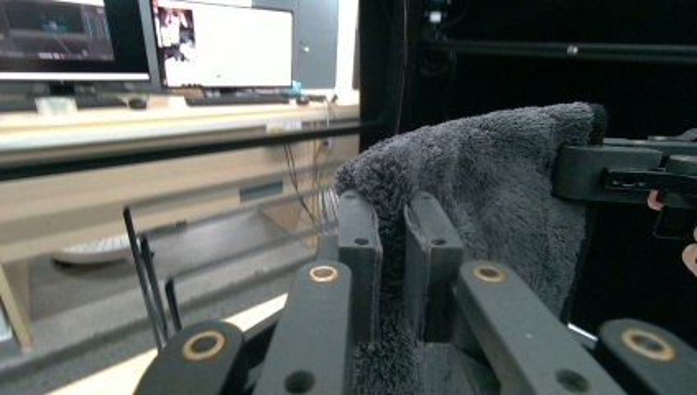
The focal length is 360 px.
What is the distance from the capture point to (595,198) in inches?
6.11

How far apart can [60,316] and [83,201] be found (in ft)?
1.620

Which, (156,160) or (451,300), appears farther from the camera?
(156,160)

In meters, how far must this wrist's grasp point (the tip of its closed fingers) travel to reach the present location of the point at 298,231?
1.792

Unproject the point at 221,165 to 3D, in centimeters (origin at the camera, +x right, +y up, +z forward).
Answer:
(-50.5, 12.6, 142.4)

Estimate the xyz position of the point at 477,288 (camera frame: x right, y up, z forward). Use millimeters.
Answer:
(24, -17, 64)

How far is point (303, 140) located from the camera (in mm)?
1260

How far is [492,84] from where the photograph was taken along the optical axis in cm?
131.8

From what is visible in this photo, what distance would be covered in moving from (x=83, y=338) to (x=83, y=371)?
0.491 feet

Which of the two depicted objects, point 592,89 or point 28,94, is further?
point 28,94

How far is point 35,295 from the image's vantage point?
1.408 metres

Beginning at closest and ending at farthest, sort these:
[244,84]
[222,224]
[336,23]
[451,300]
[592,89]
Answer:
[451,300] → [592,89] → [244,84] → [222,224] → [336,23]

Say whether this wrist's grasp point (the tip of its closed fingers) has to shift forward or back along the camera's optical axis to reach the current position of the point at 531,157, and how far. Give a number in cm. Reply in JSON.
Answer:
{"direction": "forward", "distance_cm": 4.3}

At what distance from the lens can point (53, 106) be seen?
1.107 metres

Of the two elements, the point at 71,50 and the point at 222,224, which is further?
the point at 222,224

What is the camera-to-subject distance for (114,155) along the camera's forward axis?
2.920 ft

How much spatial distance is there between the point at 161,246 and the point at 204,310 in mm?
564

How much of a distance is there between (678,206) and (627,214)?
1129mm

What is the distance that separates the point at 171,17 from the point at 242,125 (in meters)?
0.544

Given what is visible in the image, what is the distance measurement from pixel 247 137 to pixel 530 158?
105.8 cm

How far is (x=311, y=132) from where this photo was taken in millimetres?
1271

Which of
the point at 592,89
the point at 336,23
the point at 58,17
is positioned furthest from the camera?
the point at 336,23

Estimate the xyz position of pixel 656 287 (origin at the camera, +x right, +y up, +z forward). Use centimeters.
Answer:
(89.9, -26.2, 102.6)

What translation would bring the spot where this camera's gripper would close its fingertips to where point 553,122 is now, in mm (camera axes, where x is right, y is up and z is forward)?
(80, 39, 43)

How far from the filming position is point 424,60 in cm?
144.8

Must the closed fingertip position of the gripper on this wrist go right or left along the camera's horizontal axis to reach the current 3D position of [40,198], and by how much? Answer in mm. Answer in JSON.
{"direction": "left", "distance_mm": 969}

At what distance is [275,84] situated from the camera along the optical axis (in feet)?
5.799
